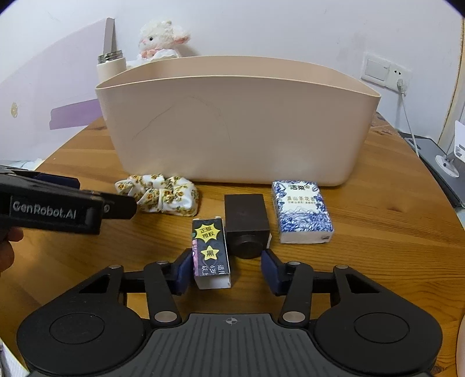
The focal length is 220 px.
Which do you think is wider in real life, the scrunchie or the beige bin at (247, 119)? the beige bin
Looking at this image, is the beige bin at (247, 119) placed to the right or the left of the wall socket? left
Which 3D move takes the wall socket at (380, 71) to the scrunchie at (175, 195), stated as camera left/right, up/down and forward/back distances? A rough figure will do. 19 in left, 15 in down and 10 in back
